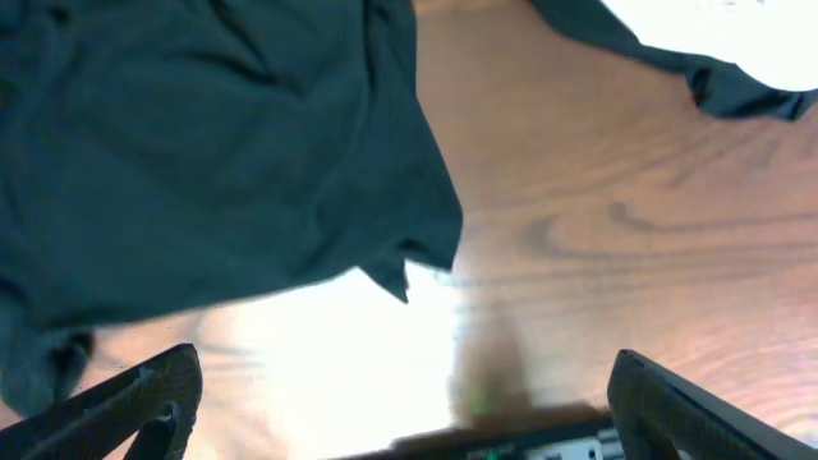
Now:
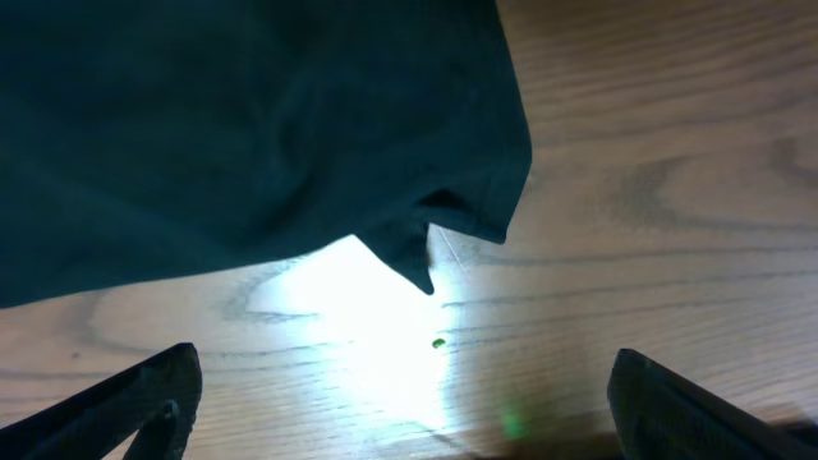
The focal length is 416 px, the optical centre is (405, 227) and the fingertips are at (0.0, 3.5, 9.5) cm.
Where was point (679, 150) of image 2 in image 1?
[553, 210]
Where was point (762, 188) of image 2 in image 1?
[610, 232]
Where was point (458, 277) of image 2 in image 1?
[424, 294]
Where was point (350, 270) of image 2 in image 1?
[355, 292]
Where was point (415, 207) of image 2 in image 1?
[395, 251]
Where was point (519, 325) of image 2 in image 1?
[468, 327]
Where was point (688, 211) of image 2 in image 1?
[566, 248]
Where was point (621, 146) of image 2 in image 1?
[517, 210]
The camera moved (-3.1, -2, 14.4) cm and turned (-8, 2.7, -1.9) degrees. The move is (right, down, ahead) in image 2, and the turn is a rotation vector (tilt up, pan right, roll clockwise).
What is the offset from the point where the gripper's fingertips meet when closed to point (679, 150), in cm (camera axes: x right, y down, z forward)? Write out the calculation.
Match in image 1: (553, 210)
Lens distortion: small
Without the rotation = (553, 210) rotated by (8, -2.7, 1.9) degrees = (535, 156)
Parallax in x = 535 − 679 = -144 px
Pixels from centre = 535 − 405 = 130 px
Depth = (focal length × move right − pixels from centre × move ahead) / parallax = (416 × (-3.1) − 130 × 14.4) / (-144) = (-1289.6 − 1872) / (-144) = -3161.6 / (-144) = 22.0 cm
Right of the camera ≈ 14.7 cm
Down from the camera ≈ -4.1 cm
From the fingertips = (right, down, depth) − fingertips = (14.7, -4.1, 22.0) − (0.0, 3.5, 9.5) = (14.7, -7.6, 12.5) cm
Between the fingers? no
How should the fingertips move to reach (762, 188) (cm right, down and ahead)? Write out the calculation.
Match in image 1: (610, 232)
Lens distortion: small
Without the rotation = (610, 232) rotated by (8, -2.7, 1.9) degrees = (588, 181)
Parallax in x = 588 − 762 = -174 px
Pixels from centre = 588 − 405 = 183 px
Depth = (focal length × move right − pixels from centre × move ahead) / parallax = (416 × (-3.1) − 183 × 14.4) / (-174) = (-1289.6 − 2635.2) / (-174) = -3924.8 / (-174) = 22.6 cm
Right of the camera ≈ 19.7 cm
Down from the camera ≈ -2.2 cm
From the fingertips = (right, down, depth) − fingertips = (19.7, -2.2, 22.6) − (0.0, 3.5, 9.5) = (19.7, -5.7, 13.1) cm
Between the fingers? no
